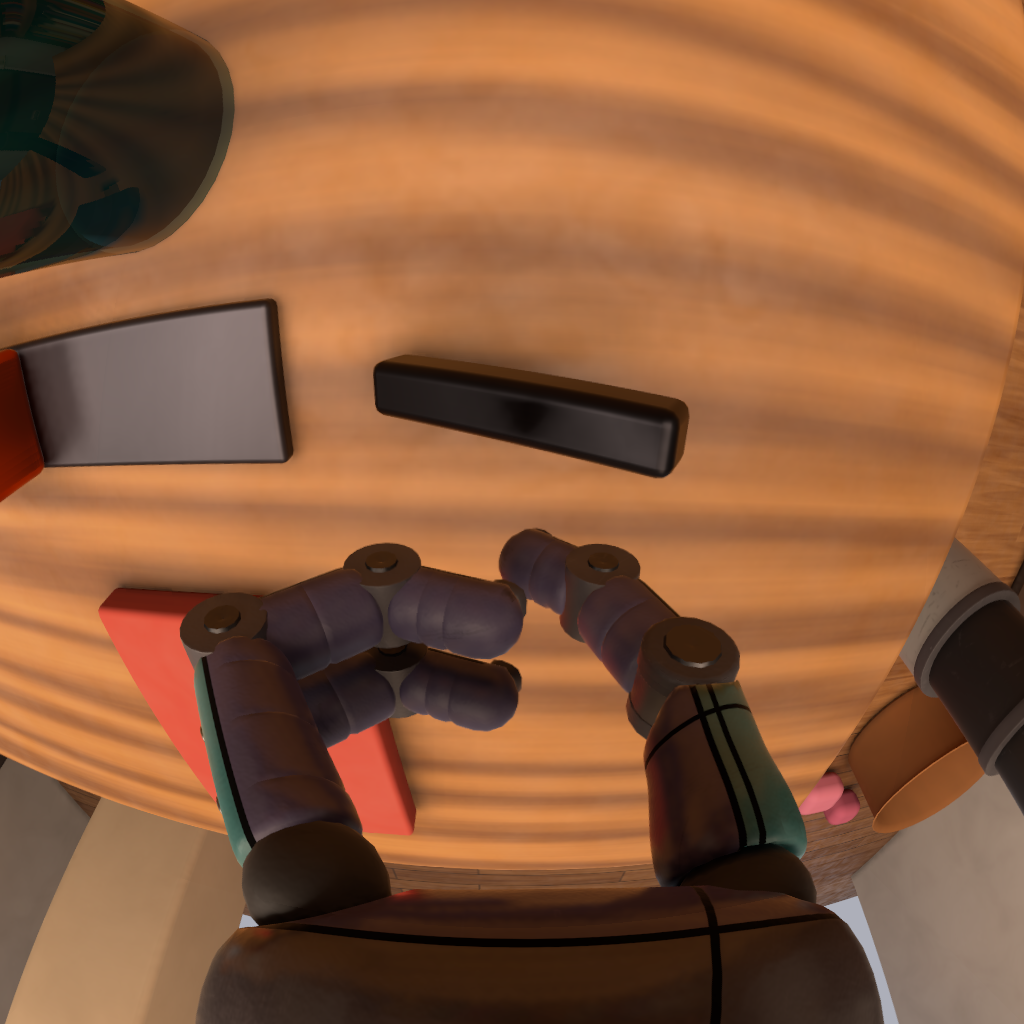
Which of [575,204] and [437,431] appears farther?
[437,431]

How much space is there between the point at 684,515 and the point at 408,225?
0.14m

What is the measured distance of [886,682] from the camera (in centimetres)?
133.6

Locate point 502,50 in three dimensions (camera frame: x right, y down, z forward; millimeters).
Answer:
(-3, -142, 120)

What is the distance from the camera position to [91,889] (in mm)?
707

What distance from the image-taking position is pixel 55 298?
0.490ft

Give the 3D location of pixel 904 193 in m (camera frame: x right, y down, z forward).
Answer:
(0.146, -0.118, 0.133)

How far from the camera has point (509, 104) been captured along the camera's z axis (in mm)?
129

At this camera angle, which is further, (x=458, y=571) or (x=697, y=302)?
(x=458, y=571)

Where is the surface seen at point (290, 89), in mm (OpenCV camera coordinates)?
(-72, -137, 123)

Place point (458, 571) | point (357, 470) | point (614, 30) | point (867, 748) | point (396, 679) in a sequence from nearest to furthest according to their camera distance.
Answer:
point (396, 679), point (614, 30), point (357, 470), point (458, 571), point (867, 748)

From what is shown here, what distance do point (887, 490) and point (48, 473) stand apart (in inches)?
15.37

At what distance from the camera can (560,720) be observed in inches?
10.06

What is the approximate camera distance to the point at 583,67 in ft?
0.40

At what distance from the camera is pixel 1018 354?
0.83 m

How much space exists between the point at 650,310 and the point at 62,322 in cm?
23.3

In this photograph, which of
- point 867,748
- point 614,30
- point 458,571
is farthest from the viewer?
point 867,748

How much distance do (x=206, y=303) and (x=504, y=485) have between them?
129 millimetres

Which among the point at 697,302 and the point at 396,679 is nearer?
the point at 396,679

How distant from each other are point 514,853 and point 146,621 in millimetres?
296

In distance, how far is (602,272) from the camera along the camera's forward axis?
15.6cm

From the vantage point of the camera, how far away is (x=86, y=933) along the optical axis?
609 millimetres

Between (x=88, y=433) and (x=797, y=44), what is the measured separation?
1.010ft
